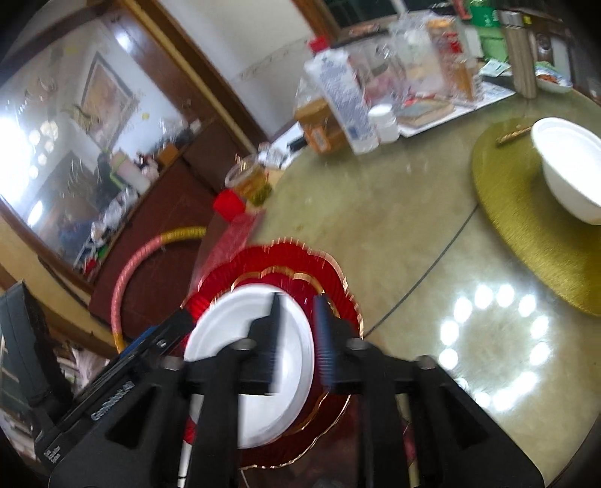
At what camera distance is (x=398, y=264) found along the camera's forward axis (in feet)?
0.725

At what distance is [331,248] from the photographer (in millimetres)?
278

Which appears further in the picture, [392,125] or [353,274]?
[392,125]

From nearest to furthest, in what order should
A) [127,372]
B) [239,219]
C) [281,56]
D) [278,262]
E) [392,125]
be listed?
1. [127,372]
2. [278,262]
3. [392,125]
4. [239,219]
5. [281,56]

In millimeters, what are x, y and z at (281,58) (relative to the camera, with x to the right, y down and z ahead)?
(-111, -1273, 1194)

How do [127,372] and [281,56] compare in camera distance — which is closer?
[127,372]

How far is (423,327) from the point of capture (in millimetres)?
172

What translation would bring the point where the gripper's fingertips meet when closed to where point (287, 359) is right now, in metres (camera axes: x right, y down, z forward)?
(-0.010, 0.058, 0.046)

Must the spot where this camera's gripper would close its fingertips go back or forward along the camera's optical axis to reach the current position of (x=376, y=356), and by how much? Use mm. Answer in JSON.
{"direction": "back", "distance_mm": 58}

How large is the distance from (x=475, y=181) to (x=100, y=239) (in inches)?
50.37

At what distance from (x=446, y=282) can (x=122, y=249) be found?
1093mm

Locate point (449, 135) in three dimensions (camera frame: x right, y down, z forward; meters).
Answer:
(0.239, -0.173, 0.278)

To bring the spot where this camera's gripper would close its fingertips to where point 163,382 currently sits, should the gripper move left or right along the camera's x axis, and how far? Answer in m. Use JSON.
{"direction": "left", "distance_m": 0.044}

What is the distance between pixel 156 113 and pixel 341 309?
1.464m

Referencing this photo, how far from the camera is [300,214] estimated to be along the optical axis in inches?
13.58

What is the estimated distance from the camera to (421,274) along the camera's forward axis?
0.660 feet

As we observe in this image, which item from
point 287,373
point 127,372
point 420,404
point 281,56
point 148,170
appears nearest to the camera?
point 420,404

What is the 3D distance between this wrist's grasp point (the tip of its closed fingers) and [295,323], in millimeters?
23

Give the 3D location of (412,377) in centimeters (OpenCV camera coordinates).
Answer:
(3.9, 4.5, 6.2)

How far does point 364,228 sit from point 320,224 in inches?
2.56

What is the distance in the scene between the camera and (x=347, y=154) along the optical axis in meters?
0.376

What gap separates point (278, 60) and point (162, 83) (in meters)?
0.794

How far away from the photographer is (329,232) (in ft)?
0.970

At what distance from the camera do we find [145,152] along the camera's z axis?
0.968 metres

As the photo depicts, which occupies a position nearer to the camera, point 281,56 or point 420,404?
point 420,404

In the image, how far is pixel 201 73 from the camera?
1143 millimetres

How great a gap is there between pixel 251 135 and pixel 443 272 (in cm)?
167.3
